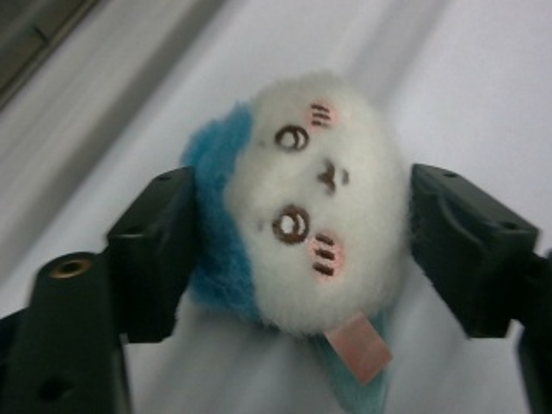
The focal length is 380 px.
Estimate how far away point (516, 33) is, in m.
0.13
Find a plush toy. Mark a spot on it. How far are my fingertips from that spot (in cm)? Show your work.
Where the fingertips would meet: pixel (292, 190), depth ≈ 10.8 cm
Plush toy: pixel (302, 185), depth ≈ 7.7 cm
Forward = object depth - fingertip depth = 7.7 - 10.8 = -3.1 cm
Right of the fingertips ≈ 0.1 cm
Down from the fingertips ≈ 0.0 cm
Straight-line distance = sqrt(forward^2 + right^2 + down^2) = sqrt((-3.1)^2 + 0.1^2 + 0.0^2) = 3.1 cm
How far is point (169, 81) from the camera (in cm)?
13.2
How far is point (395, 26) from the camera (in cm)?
13.5
